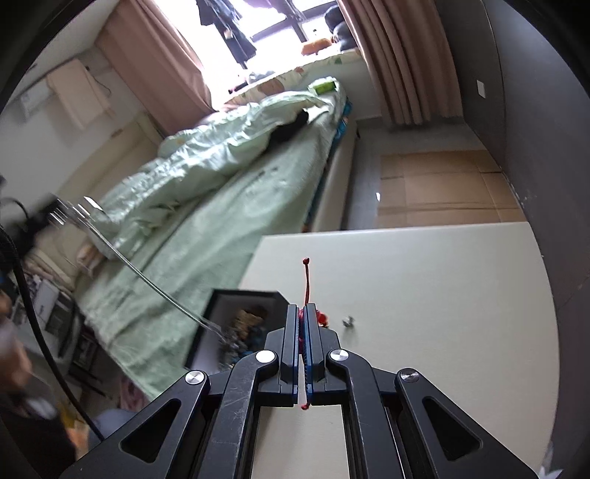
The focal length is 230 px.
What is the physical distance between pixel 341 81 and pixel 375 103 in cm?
29.2

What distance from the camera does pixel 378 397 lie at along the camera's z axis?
0.056m

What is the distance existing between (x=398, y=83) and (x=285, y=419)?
159.6 centimetres

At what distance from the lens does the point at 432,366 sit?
0.556ft

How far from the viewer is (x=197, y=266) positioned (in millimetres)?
436

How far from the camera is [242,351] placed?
23.3 centimetres

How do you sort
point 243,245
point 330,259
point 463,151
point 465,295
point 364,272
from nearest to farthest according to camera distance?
point 465,295, point 364,272, point 330,259, point 243,245, point 463,151

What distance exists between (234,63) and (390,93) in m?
1.954

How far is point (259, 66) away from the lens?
5.883ft

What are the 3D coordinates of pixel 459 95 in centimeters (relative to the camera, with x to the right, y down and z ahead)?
(103.6, -101.8, 90.5)

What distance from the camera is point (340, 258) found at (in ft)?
0.996

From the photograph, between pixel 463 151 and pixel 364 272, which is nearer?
pixel 364 272

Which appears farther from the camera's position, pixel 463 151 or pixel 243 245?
pixel 463 151

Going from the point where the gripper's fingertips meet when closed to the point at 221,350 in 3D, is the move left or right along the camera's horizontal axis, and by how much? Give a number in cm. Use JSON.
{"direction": "left", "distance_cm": 10.0}

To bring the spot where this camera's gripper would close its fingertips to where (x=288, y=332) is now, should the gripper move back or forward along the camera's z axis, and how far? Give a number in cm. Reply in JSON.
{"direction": "back", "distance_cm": 3.3}

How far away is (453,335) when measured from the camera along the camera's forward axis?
0.579 ft

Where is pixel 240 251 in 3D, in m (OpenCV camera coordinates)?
(-0.107, -0.003, 0.413)

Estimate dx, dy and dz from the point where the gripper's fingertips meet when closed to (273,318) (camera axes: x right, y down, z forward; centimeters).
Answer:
(-2.6, 2.9, 9.3)

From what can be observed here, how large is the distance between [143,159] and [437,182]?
98.90 inches

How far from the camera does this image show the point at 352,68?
1.120 meters

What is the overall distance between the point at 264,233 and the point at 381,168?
961mm

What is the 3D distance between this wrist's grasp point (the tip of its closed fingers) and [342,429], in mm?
144

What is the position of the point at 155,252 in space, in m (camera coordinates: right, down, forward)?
(-0.435, -0.004, 0.596)

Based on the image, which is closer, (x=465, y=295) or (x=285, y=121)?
(x=465, y=295)

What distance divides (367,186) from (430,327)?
993 mm

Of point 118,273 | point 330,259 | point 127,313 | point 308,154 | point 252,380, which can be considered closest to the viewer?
point 252,380

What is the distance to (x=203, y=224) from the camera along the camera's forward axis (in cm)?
55.8
